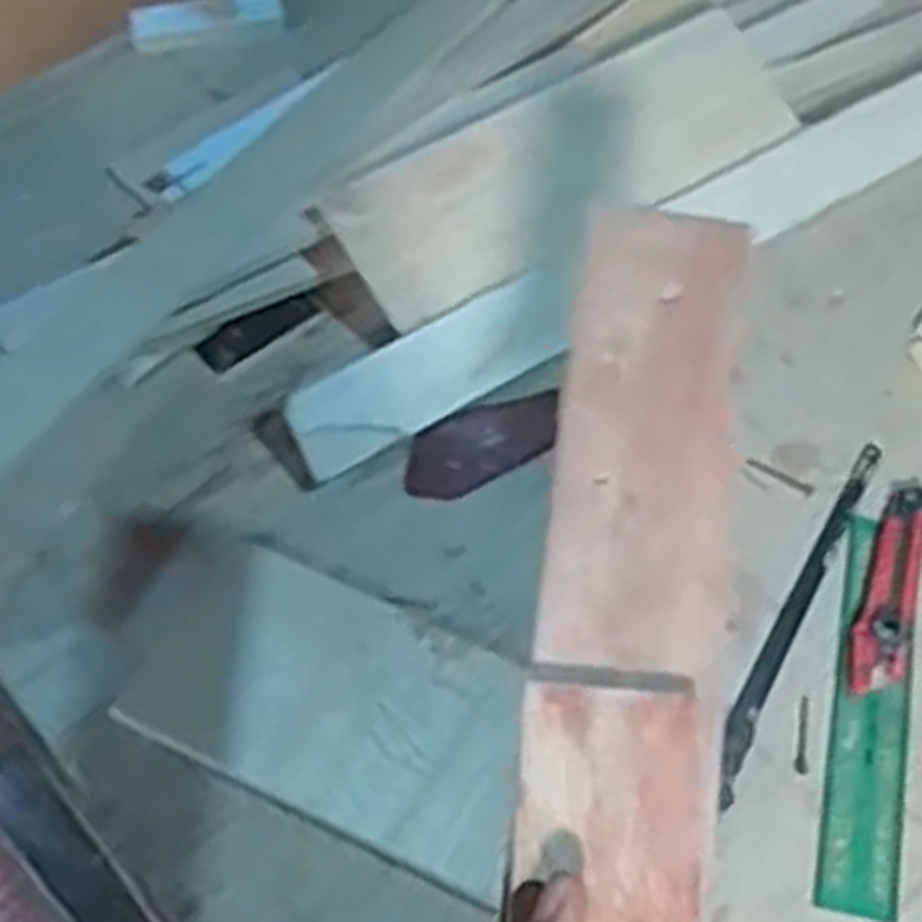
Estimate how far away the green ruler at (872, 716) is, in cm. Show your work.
Opposite edges: (875, 521), (849, 914)
Real size: about 23.5 cm
Apparent size = sqrt((875 - 849)^2 + (914 - 521)^2) = 394 px
Focal length: about 1320 px
Depth = focal length * real size / apparent size = 1320 * 23.5 / 394 = 78.7 cm
